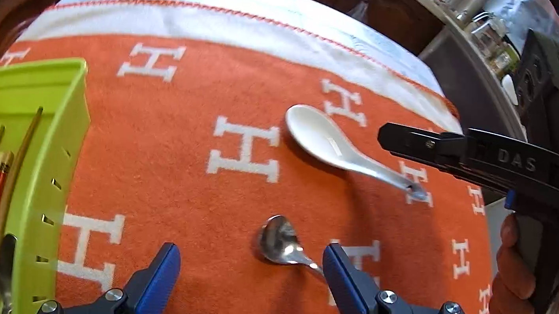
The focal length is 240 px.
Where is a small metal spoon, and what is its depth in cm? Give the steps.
Position in the image: (281, 243)
Edge pixels: (272, 263), (300, 243)
Span in the image = √((300 − 272)² + (263 − 243)²) = 34 px
Real span ≈ 2.0 cm
Distance from the camera = focal length × real span / span in the image = 240 × 2.0 / 34 = 14.1 cm
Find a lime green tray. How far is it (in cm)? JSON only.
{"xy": [47, 154], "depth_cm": 8.4}
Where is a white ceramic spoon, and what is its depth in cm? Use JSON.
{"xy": [322, 142], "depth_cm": 17.2}
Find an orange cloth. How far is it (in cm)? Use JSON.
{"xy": [178, 138], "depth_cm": 15.1}
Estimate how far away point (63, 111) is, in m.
0.09
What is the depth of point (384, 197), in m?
0.18
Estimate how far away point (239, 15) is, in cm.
22.4
